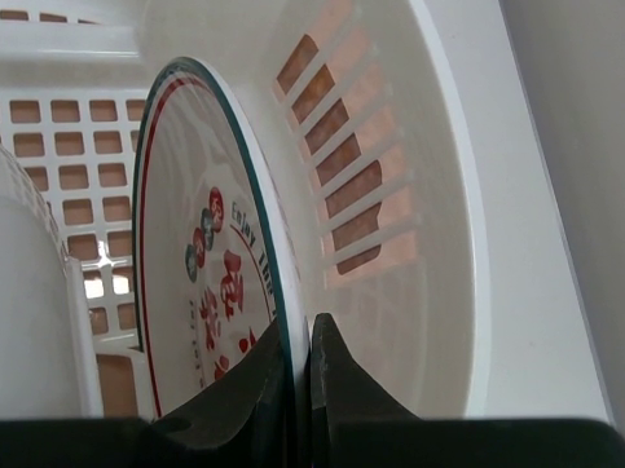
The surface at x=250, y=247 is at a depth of 165 mm.
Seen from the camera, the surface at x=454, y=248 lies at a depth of 215 mm.
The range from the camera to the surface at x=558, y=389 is 411 mm.
